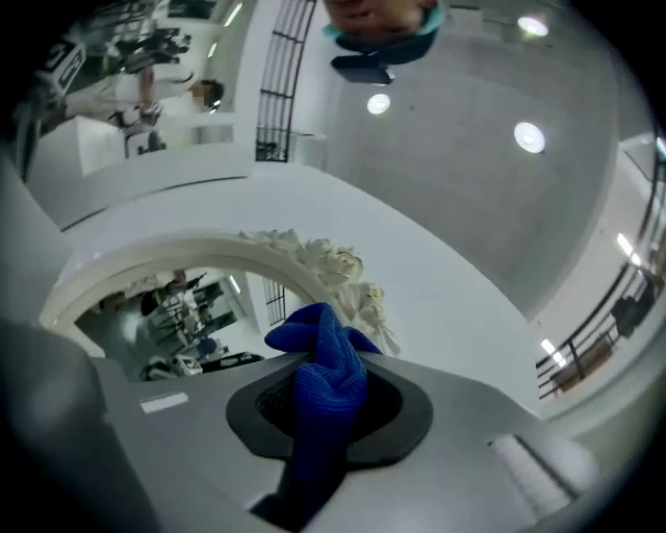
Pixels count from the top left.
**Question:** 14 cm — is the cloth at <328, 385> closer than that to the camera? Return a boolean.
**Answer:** true

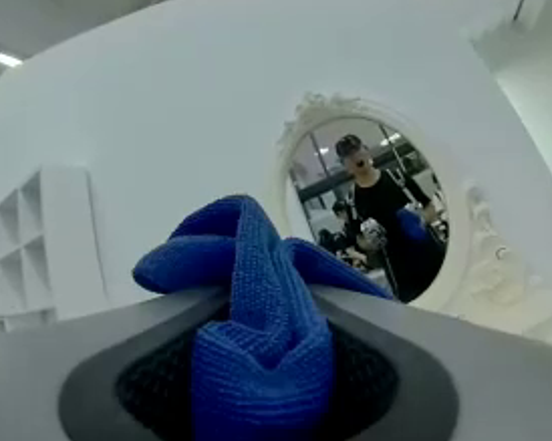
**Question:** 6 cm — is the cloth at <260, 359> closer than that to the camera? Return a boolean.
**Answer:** false

